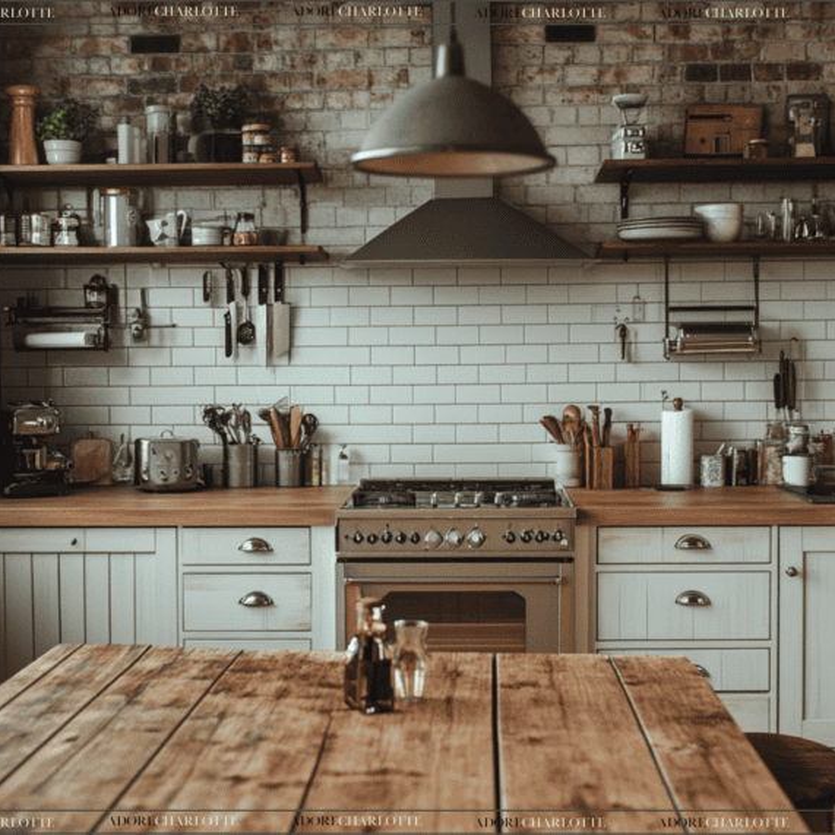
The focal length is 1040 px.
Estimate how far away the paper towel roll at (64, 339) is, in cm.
477.7
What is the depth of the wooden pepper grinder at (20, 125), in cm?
462.9
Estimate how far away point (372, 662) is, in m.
2.148
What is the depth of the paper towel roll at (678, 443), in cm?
472.3
